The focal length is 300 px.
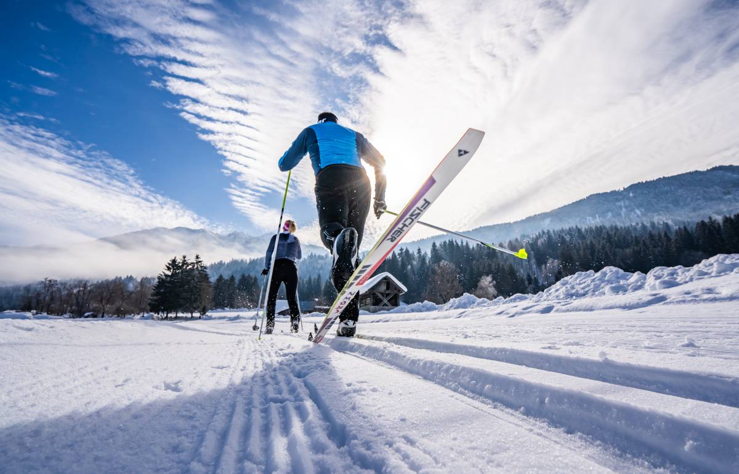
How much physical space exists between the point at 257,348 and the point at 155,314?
5792cm

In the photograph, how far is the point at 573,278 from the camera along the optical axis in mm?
11570

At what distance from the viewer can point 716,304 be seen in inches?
168

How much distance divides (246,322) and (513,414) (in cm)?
2313

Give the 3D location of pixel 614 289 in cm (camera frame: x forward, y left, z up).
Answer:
(901, -734, -156)

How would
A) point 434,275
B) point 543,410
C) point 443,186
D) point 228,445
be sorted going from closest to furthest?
point 228,445 < point 543,410 < point 443,186 < point 434,275

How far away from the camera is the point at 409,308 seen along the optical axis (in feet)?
63.2

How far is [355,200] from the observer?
11.8 ft

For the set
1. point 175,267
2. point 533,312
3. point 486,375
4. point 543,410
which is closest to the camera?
point 543,410

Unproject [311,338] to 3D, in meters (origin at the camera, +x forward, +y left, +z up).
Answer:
(3.53, 0.67, -1.19)

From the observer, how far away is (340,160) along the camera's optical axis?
3.50m

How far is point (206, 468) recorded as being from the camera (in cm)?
76

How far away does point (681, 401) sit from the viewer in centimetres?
94

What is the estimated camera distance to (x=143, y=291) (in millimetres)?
74250

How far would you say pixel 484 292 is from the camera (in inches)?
2261

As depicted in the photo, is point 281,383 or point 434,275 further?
point 434,275

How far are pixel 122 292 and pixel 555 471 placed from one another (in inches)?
3558

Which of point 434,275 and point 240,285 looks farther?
point 240,285

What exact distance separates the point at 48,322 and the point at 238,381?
3.37 meters

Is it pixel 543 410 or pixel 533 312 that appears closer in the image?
pixel 543 410

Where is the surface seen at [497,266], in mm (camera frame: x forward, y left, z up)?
(60219, -25670, -5971)

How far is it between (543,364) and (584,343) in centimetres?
80

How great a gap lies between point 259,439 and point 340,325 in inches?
104
